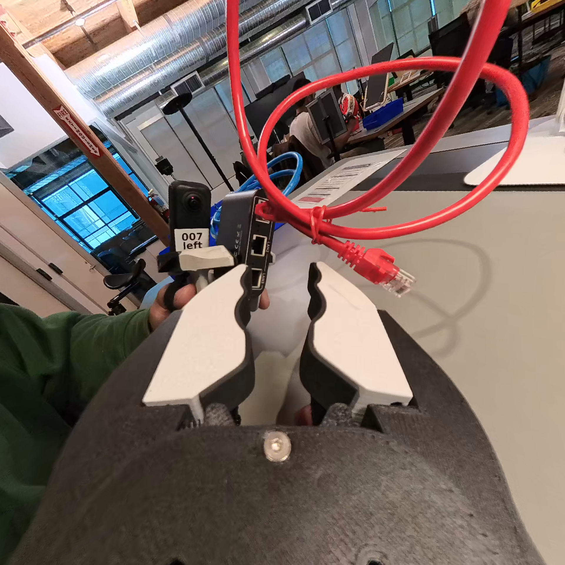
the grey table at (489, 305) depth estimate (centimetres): 16.9
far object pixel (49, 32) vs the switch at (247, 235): pixel (49, 32)
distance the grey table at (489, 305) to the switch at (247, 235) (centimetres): 17.8
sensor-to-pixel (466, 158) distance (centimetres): 35.5
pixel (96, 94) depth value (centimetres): 364.4
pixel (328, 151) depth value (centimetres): 212.1
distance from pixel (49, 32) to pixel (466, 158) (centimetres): 463.2
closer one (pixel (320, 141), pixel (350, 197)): pixel (350, 197)
